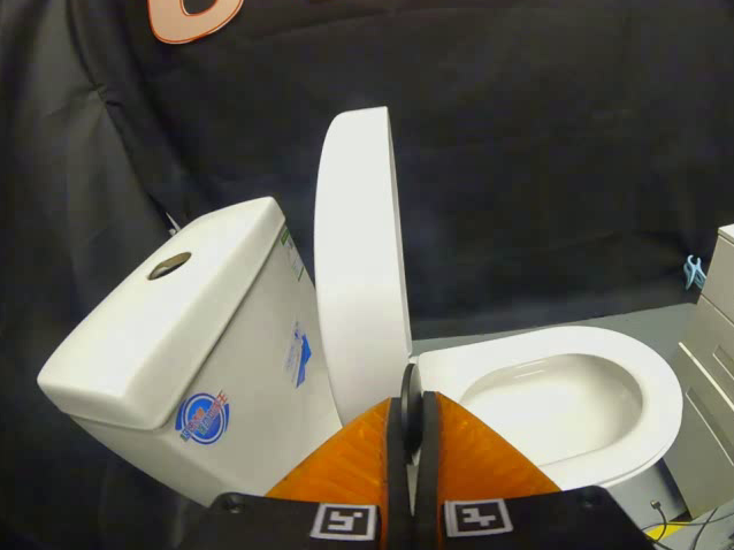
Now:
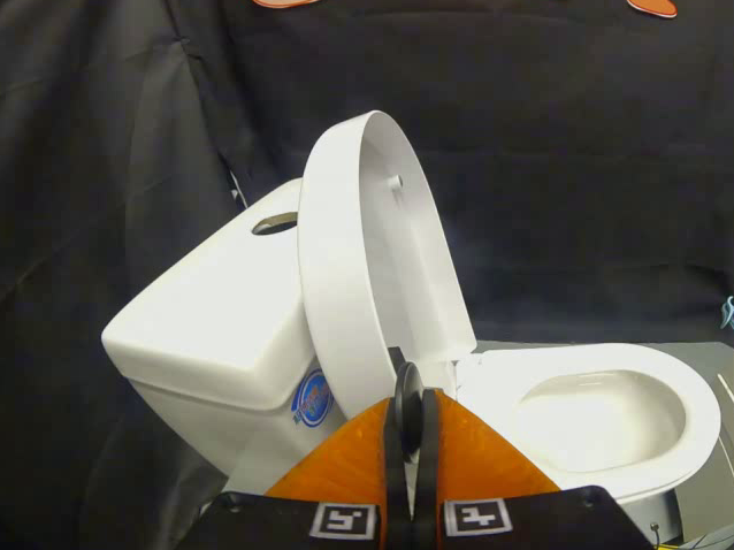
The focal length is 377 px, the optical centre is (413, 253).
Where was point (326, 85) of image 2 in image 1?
[238, 112]
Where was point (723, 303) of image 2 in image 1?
[683, 263]
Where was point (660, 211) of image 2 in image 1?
[597, 184]
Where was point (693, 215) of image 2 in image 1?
[633, 183]
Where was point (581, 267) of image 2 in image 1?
[527, 252]
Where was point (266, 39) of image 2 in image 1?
[176, 76]
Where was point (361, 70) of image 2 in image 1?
[271, 93]
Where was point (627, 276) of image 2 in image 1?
[577, 254]
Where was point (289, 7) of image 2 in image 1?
[192, 40]
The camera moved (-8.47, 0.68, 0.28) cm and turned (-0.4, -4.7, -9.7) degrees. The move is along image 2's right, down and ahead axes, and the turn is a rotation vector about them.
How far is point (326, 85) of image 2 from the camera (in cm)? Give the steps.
Same point in image 1: (238, 112)
Lens distortion: too large to triangulate
Depth: about 89.2 cm
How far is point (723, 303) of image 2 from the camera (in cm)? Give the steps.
Same point in image 1: (683, 263)
Lens distortion: too large to triangulate
Depth: about 102.0 cm
